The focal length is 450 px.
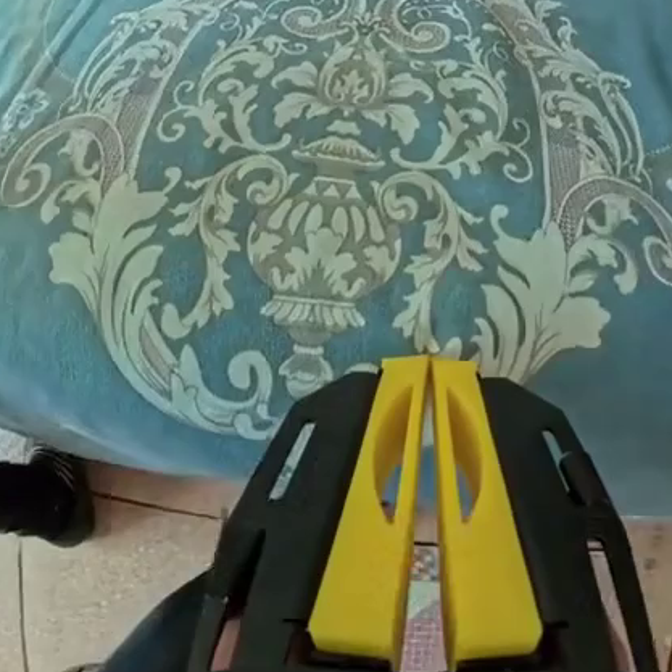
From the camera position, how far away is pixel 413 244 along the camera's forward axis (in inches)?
10.27

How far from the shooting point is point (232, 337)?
0.821 ft

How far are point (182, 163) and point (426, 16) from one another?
0.237m

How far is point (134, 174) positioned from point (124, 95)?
87 mm

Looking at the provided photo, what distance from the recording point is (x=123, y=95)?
0.313m

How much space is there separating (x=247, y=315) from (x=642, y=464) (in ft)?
0.838

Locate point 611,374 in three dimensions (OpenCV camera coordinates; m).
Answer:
(0.161, 0.021, 0.231)

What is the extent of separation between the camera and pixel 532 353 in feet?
0.776

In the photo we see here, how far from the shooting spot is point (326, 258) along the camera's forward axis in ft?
0.854

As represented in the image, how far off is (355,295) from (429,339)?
0.157 ft

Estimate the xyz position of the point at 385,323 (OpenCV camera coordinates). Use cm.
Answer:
(2.7, -0.7, 24.5)

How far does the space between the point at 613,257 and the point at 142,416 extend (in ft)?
1.017

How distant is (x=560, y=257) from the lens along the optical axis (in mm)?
254

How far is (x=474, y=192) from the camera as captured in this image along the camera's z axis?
0.271 m

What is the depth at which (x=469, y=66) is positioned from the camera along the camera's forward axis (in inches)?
12.16

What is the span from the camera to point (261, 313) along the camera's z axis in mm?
252

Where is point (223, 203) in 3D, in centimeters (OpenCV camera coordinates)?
(-7.1, -8.1, 27.5)

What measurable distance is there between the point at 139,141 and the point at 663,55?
478mm
